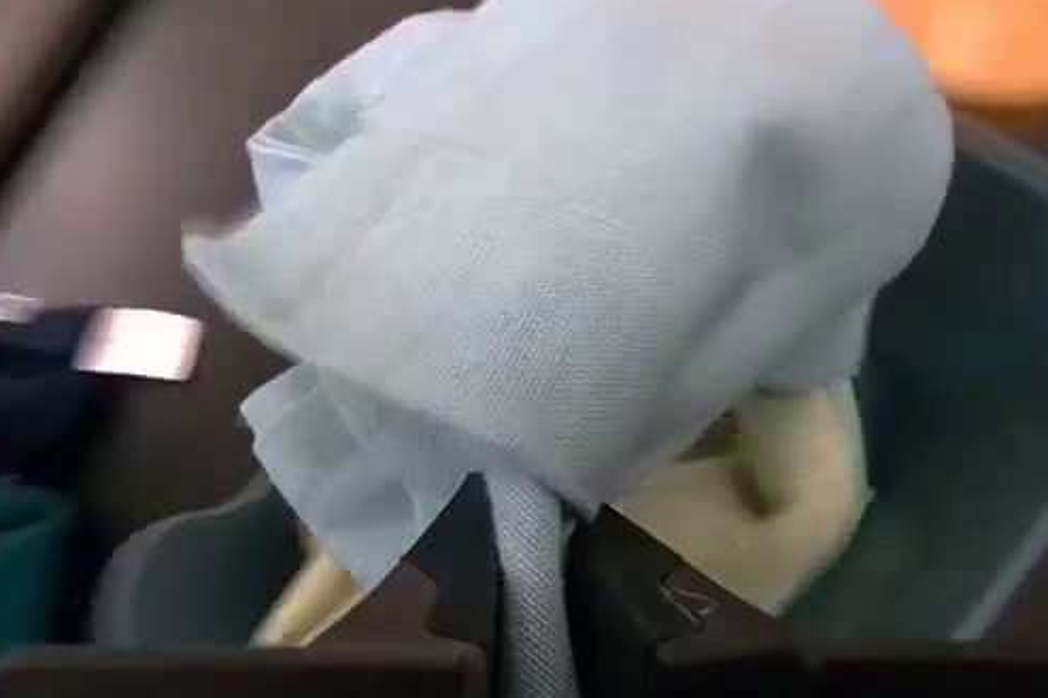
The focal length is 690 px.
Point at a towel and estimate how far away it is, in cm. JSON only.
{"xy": [596, 235], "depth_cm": 9.8}
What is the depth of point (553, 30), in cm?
11.5
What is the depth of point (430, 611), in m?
0.063
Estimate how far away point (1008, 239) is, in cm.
19.3
